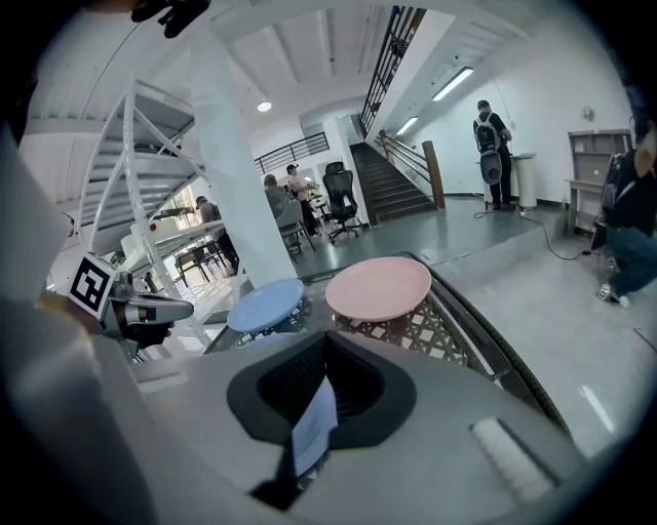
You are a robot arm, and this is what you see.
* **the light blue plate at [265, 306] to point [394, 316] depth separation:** 22 centimetres
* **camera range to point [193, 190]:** 497 centimetres
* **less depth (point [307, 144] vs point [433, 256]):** point [433, 256]
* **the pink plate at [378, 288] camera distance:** 39 centimetres
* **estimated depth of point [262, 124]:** 523 centimetres
